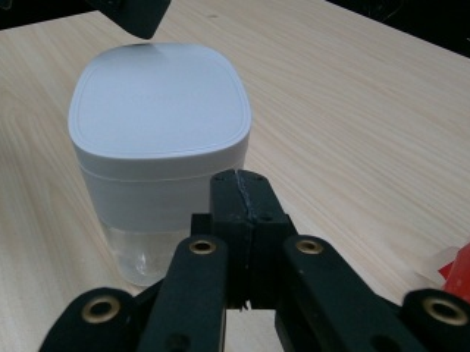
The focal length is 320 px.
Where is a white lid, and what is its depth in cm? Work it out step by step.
Location: (159, 121)
Opposite edges: (69, 112), (250, 112)
Apparent size = 250 − 69 = 181 px
Real size ≈ 7.3 cm
Distance = focal length × real size ÷ apparent size = 320 × 7.3 ÷ 181 = 12.9 cm
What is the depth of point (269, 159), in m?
0.278
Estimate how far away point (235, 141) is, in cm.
10.1
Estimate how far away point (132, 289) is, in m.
0.196
